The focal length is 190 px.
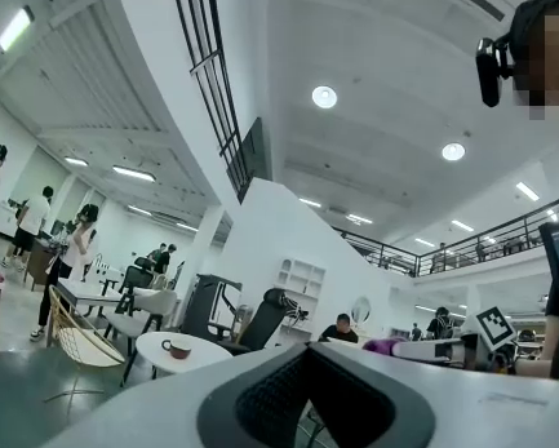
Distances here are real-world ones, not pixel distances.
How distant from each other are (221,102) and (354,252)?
12.851 ft

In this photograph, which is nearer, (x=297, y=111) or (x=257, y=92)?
(x=257, y=92)

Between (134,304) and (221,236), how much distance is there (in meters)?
4.917

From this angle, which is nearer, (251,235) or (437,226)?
(251,235)

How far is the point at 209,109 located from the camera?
2.694 meters

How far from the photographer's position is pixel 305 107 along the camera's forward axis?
5.104 m

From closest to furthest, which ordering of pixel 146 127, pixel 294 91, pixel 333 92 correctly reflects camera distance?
1. pixel 146 127
2. pixel 333 92
3. pixel 294 91

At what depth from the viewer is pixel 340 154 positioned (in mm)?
6160

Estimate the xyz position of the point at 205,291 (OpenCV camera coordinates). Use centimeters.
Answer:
(-111.2, 97.1, 274.3)

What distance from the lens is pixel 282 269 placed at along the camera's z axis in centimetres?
398.7

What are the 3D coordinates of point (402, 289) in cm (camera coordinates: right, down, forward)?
(378.0, 199.1, 508.6)

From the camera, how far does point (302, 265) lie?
4.005 meters

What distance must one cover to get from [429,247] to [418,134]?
17.947 feet

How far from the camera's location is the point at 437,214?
6.007m

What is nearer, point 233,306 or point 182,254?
point 233,306

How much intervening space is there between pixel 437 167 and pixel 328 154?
11.408 ft

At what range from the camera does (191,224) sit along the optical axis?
5447 millimetres

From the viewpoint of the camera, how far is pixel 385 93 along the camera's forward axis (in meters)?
3.850

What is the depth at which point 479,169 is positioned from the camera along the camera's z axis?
3788 millimetres

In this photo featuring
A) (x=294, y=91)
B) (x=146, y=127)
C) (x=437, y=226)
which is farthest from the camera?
(x=437, y=226)

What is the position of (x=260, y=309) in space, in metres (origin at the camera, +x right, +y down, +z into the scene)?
(-0.208, 0.846, 1.840)

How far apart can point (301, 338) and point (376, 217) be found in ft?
21.364

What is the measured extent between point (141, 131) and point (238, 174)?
7.699ft
